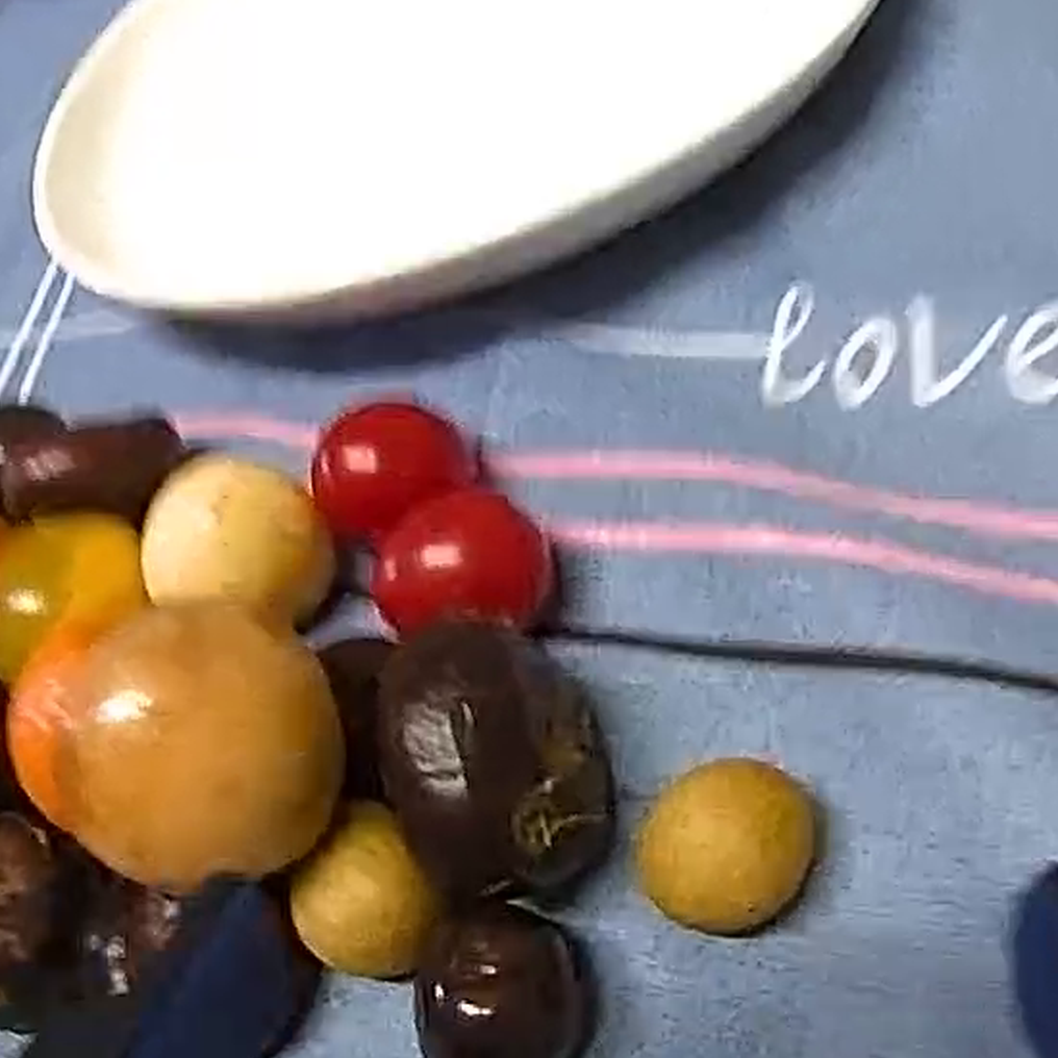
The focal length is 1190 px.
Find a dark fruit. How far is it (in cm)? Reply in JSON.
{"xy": [506, 1007], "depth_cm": 16.0}
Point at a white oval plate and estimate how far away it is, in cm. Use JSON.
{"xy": [474, 43], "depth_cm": 31.8}
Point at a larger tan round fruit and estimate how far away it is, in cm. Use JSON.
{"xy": [197, 720], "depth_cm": 15.7}
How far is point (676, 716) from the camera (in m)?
0.199
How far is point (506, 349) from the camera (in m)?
0.253
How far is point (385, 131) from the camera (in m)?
0.305
